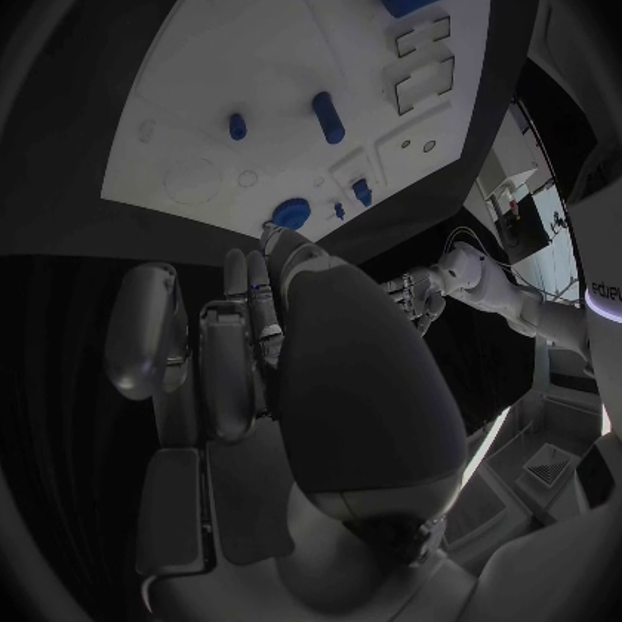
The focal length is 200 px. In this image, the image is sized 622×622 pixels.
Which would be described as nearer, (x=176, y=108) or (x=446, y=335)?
(x=176, y=108)

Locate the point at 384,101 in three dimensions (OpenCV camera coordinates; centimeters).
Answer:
(7.6, -17.1, 15.1)

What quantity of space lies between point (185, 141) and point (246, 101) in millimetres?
61

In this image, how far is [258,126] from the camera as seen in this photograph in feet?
0.43

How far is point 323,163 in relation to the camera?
21.4 cm

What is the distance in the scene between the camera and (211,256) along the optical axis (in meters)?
0.31

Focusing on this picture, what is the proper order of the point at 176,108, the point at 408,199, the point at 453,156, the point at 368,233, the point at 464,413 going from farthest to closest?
the point at 464,413, the point at 368,233, the point at 408,199, the point at 453,156, the point at 176,108

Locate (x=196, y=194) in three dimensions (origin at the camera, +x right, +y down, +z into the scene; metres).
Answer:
(-0.124, -0.100, 0.179)

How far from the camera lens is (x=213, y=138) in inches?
4.88

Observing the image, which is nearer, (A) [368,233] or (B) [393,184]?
(B) [393,184]

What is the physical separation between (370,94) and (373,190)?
0.540ft

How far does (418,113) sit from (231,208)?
0.813ft

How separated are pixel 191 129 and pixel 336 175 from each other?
181 millimetres

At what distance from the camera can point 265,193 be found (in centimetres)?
22.5

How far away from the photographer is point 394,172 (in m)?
0.27

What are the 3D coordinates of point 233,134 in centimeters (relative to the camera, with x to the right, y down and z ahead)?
(-5.7, -10.3, 11.6)

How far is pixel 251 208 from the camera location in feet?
0.79

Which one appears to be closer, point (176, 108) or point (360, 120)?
point (176, 108)

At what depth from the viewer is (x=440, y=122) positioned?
0.588ft

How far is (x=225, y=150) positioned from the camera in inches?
5.88

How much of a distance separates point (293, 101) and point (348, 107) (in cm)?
5.3

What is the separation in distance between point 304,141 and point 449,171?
1.122ft

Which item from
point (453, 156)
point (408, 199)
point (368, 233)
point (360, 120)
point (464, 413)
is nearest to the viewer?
point (360, 120)
